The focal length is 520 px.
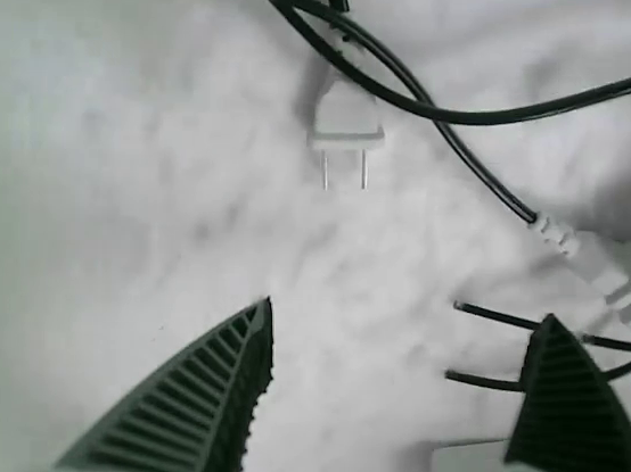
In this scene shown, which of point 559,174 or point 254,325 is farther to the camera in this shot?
point 559,174

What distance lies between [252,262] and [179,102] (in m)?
0.062

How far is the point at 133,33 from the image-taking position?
0.474ft

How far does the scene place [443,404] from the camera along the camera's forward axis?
22.8cm

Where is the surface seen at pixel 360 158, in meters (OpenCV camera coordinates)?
(0.014, -0.025, 0.164)

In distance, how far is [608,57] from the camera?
14.5 centimetres

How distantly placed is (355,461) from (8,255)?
17.7 cm

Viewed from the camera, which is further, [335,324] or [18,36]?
[335,324]

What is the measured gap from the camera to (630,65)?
145 mm

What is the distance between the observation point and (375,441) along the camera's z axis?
0.797 ft

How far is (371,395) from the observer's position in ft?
0.740

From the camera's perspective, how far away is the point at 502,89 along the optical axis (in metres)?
0.151

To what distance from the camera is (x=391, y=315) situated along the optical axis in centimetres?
20.0

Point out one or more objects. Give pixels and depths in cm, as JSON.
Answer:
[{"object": "white two-prong plug", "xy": [345, 131], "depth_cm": 15.1}]

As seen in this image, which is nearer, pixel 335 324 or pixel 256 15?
pixel 256 15

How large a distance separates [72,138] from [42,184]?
2.2 cm

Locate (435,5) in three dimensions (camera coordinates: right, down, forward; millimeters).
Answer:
(32, -62, 139)

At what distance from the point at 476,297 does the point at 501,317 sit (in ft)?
0.036
